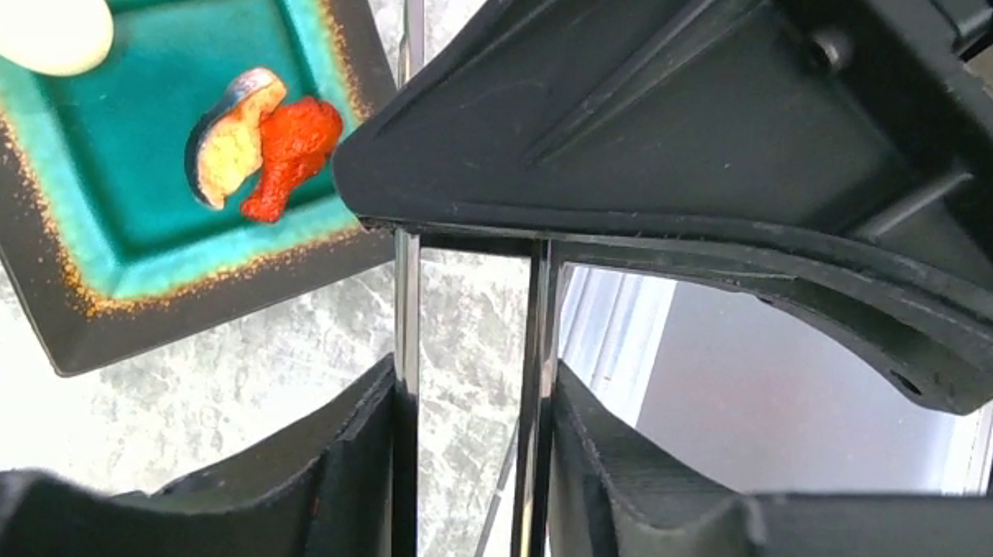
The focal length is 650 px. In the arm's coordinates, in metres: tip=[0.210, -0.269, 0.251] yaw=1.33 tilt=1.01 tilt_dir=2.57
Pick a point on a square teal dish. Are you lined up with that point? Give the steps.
Square teal dish: pixel (76, 313)
Where the gripper would land, going straight down: (300, 339)
Gap right in the image: about -0.107 m
Gap up in the image: about 0.013 m
Image right, in the arm's axes = (cos(yaw), sin(yaw)) = (cos(1.33), sin(1.33)) = (0.238, 0.971)
Image up, in the arm's axes = (-sin(yaw), cos(yaw)) = (-0.971, 0.238)
Move = gap right * image right + gap up * image up = -0.107 * (0.238, 0.971) + 0.013 * (-0.971, 0.238) = (-0.038, -0.101) m
Target = tip + move = (0.210, -0.269) + (-0.038, -0.101) = (0.172, -0.370) m
Distance to move = sqrt((-0.038)^2 + (-0.101)^2) = 0.108 m
Lined up (within 0.02 m)? 0.108 >= 0.02, so no
